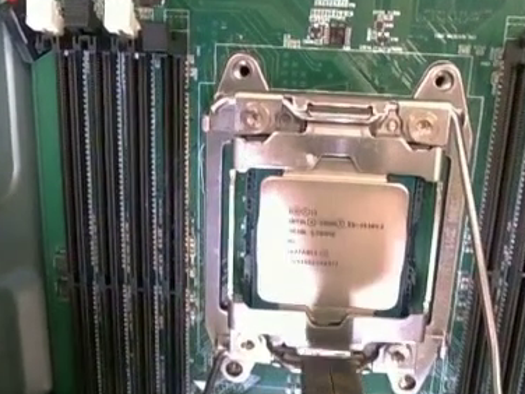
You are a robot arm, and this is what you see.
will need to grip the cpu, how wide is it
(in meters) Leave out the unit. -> 0.044
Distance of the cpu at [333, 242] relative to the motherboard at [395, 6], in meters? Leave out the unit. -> 0.068
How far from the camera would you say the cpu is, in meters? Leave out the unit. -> 0.160
